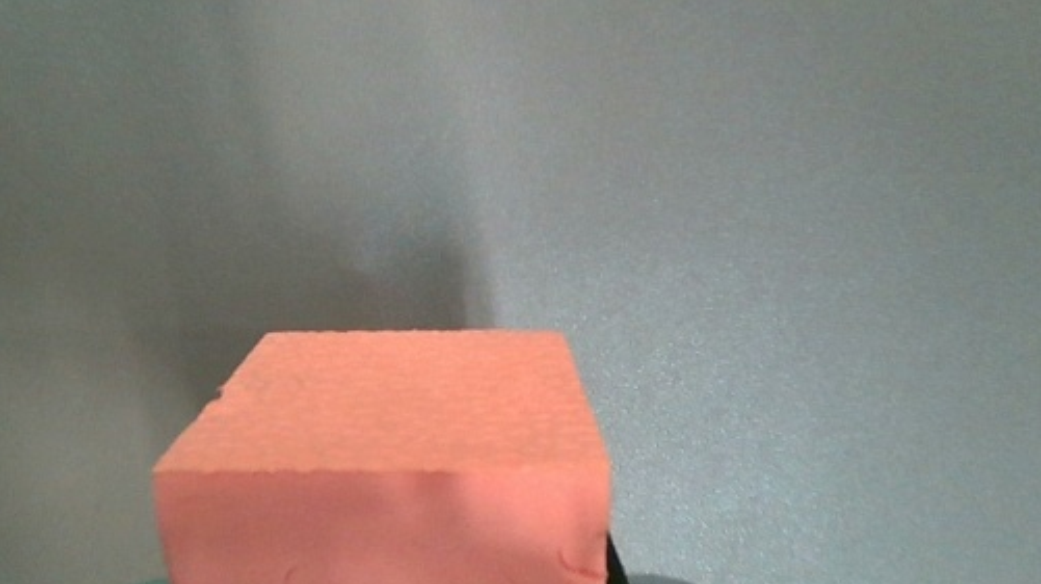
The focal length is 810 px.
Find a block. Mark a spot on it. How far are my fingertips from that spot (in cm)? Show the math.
Where the fingertips would meet: pixel (415, 526), depth: about 16.4 cm
Block: pixel (383, 510), depth: about 10.9 cm
Forward = object depth - fingertip depth = 10.9 - 16.4 = -5.5 cm
Right of the fingertips: about -0.1 cm
Down from the fingertips: about -2.2 cm
Total distance = sqrt(forward^2 + right^2 + down^2) = sqrt((-5.5)^2 + (-0.1)^2 + (-2.2)^2) = 5.9 cm
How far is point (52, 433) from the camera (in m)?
0.20
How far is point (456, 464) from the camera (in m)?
0.11
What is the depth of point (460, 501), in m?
0.11
